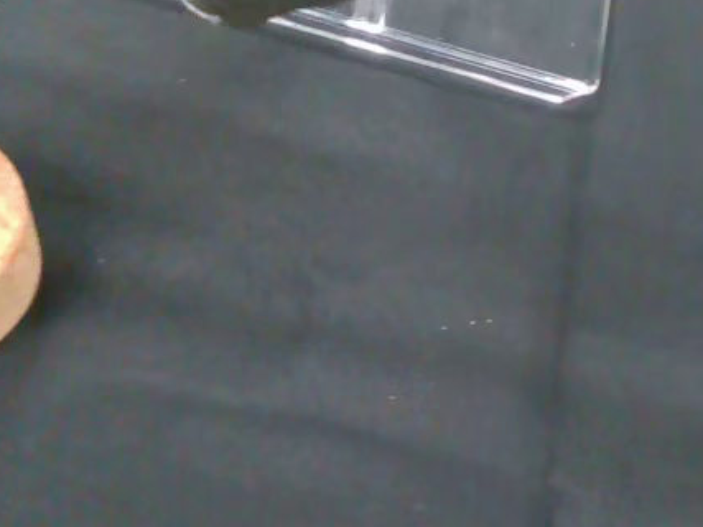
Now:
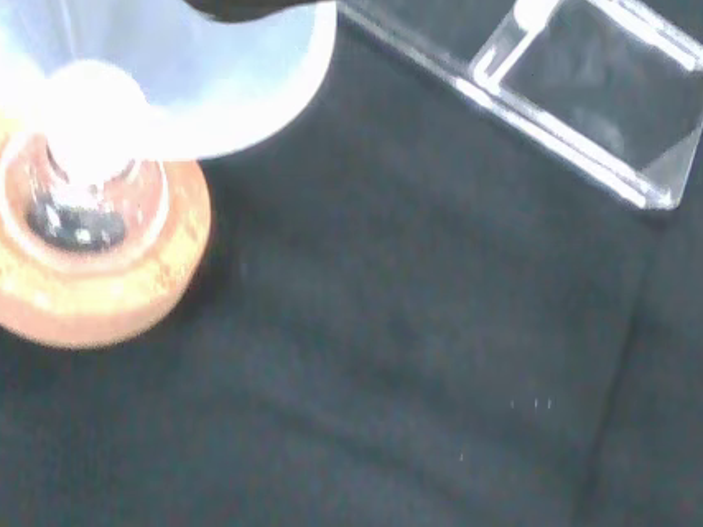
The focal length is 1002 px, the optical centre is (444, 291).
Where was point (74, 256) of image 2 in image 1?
out of view
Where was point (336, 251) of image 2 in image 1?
[208, 222]
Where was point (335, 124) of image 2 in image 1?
[185, 101]
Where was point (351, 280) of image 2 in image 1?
[230, 247]
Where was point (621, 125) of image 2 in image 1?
[514, 30]
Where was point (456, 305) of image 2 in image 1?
[359, 246]
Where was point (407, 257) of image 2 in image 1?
[292, 211]
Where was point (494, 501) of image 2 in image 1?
[445, 438]
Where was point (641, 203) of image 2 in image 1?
[557, 99]
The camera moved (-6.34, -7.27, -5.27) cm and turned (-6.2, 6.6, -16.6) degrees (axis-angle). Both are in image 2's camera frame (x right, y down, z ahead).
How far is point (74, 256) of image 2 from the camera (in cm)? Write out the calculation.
In image 1: out of view, so can't triangulate
Depth by eye ≈ 31.0 cm
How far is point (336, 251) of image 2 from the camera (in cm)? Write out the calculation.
In image 1: (208, 222)
Lens distortion: small
Corrected for the turn = (208, 222) rotated by (6.2, -6.6, 16.6) degrees = (126, 23)
Disparity in y = 23 - 251 = -228 px
Pixels from centre = 23 - 291 = -268 px
Depth = (focal length · move down - pixels from centre · move ahead) / disparity = (1002 · (-7.27) - (-268) · (-5.27)) / (-228) = (-7284.54 - 1412.36) / (-228) = -8696.9 / (-228) = 38.1 cm
